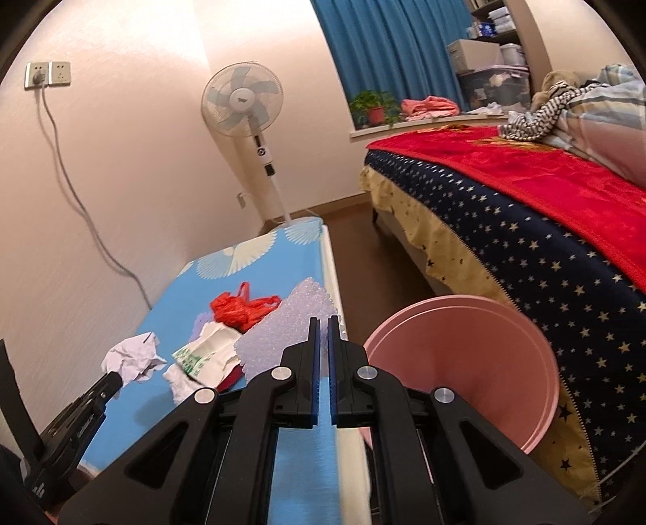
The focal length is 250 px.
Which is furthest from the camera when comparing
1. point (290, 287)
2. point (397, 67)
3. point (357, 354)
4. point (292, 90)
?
point (397, 67)

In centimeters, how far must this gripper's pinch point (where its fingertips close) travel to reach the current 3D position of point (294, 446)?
16.2

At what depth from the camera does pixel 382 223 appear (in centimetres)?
136.9

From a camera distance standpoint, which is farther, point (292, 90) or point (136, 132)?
point (292, 90)

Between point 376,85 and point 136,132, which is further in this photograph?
point 376,85

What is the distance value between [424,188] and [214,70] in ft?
5.359

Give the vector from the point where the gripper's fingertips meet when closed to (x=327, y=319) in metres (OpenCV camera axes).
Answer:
(0.002, -0.007, 0.007)

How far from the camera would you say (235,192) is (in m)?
1.316

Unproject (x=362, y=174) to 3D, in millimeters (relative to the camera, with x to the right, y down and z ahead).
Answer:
(198, -451, 1160)

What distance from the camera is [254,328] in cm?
17.4

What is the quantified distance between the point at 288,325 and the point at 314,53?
1.709 m

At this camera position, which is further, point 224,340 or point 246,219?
point 246,219

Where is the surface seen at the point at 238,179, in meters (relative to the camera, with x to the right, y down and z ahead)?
(-0.517, -0.528, 1.400)

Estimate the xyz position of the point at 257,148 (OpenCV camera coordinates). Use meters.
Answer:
(-0.370, -0.663, 1.267)

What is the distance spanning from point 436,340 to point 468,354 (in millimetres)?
62

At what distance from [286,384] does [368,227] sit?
135.7cm

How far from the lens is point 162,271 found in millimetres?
602

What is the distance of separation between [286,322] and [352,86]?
2307 millimetres

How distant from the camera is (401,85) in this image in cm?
173.5

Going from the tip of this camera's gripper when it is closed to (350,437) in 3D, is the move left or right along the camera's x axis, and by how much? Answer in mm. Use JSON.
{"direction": "right", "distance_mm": 26}

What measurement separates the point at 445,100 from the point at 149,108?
179.5cm

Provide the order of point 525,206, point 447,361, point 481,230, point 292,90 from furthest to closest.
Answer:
point 292,90 > point 447,361 > point 481,230 > point 525,206

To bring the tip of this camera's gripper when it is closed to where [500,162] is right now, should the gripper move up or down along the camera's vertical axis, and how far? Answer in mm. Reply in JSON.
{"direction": "up", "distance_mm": 214}

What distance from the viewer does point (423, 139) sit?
0.704 m

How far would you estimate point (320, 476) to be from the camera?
164 mm

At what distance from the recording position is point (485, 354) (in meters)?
0.296

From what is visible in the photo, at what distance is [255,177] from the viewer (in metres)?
1.548
